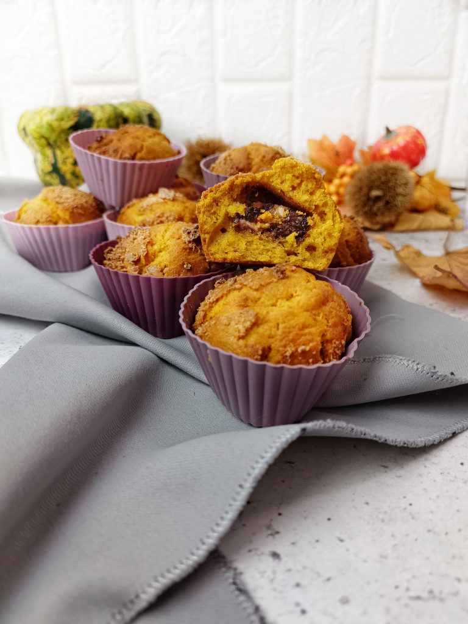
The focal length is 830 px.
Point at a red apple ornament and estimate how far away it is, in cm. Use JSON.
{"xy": [400, 146], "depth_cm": 53.9}
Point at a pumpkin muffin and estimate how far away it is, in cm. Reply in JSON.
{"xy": [276, 317], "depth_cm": 31.0}
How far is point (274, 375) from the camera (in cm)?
29.9
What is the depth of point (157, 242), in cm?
36.3
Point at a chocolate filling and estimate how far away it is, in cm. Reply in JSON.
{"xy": [278, 211], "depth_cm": 33.9}
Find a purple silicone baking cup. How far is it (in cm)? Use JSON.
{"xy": [267, 379], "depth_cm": 30.1}
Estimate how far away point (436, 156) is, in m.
0.578
